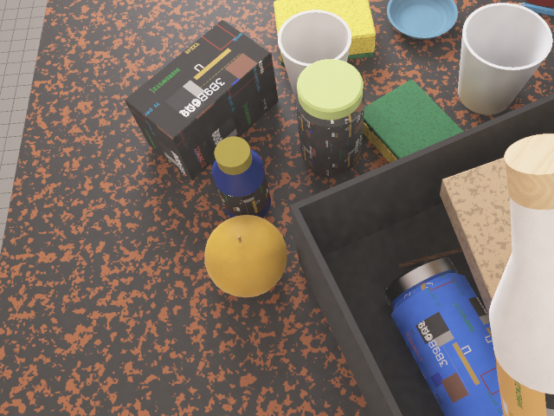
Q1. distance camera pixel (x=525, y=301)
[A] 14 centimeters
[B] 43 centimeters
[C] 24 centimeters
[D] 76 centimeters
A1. C

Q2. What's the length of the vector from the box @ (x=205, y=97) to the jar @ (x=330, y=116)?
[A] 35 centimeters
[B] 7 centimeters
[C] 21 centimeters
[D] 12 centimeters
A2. D

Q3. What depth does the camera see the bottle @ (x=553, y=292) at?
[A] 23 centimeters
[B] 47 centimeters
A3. A

